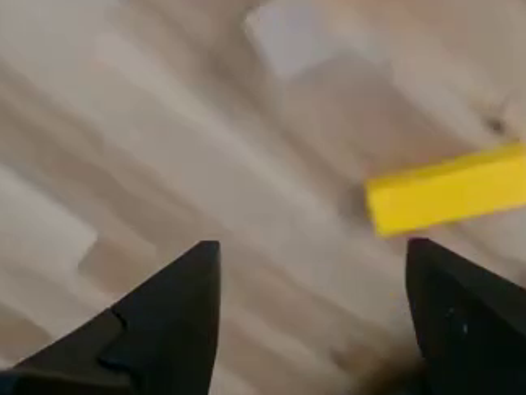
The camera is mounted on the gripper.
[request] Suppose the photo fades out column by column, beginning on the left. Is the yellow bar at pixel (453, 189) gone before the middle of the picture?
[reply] No.
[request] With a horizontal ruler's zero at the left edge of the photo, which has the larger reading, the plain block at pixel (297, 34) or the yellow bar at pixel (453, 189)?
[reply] The yellow bar.
